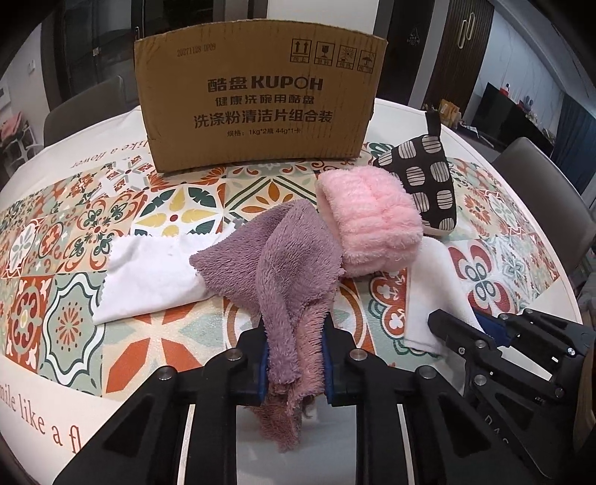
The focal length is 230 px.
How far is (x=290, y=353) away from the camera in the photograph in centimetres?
8.8

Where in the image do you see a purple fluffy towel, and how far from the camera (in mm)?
(287, 269), 112 mm

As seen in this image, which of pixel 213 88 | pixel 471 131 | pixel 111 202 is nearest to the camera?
pixel 213 88

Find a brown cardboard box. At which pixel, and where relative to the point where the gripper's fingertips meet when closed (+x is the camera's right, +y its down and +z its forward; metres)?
(257, 97), offset (-0.034, -0.175, 0.039)

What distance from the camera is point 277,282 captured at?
0.11 metres

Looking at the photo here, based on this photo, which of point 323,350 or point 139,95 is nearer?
point 323,350

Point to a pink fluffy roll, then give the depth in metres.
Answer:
(373,224), 0.127 metres

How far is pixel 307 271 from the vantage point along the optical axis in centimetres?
11.5

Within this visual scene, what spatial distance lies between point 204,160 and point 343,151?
15.3cm

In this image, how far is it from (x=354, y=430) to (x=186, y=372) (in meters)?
0.10

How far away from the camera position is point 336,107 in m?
0.19

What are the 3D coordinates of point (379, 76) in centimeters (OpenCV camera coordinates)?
(8.3, -17.5, 16.5)

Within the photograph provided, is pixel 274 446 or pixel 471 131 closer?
pixel 274 446

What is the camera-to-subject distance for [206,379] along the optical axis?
6.3 cm

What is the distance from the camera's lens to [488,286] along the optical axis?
0.17 m

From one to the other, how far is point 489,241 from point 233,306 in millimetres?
288

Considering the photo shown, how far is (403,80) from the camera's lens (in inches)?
78.94

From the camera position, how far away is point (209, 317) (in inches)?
5.22

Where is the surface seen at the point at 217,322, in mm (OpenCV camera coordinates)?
(-48, 42, 131)

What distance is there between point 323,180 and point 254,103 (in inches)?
4.06
